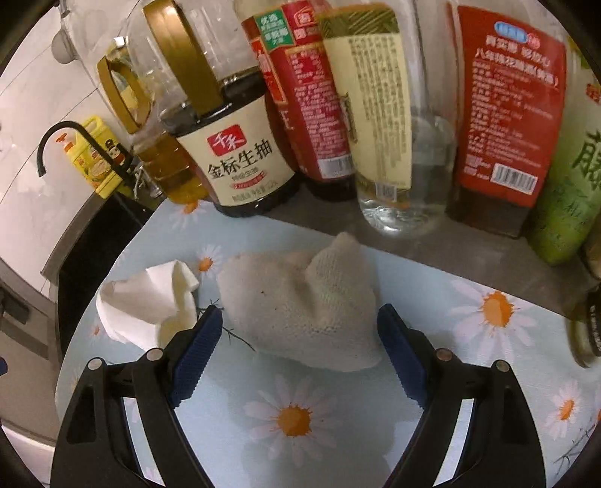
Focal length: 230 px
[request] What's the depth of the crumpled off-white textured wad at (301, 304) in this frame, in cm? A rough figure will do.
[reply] 9 cm
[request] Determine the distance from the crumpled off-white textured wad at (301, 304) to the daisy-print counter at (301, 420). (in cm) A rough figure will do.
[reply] 7 cm
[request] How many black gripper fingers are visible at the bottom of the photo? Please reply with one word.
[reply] Two
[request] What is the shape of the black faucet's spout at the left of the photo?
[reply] The spout is curved like a hook.
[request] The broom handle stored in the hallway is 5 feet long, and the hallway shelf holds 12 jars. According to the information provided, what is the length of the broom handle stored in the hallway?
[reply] It is 5 feet.
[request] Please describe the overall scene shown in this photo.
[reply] The photo shows a kitchen counter with a light blue, daisy-patterned surface, on which two crumpled off-white items lie near a black gripper. A row of bottles and containers, several with Chinese labels, stands along the back. A black faucet and a yellow package can be seen at the left.
